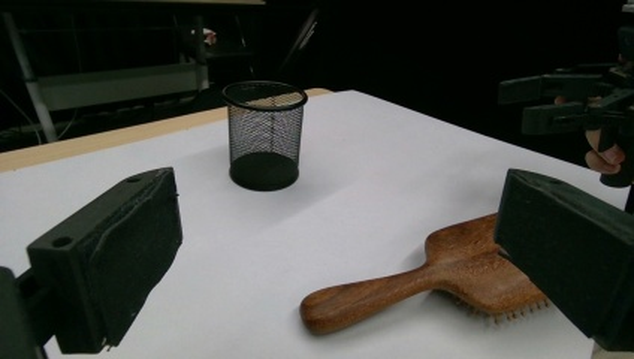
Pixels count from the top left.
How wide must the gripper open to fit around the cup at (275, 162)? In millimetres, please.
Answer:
75 mm.
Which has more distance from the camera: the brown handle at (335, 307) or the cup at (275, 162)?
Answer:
The cup.
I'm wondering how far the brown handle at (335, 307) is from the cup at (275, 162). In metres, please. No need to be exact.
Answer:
0.18 m.
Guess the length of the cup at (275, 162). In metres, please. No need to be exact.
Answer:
0.12 m.
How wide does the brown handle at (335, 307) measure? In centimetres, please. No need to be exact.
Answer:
2 cm.
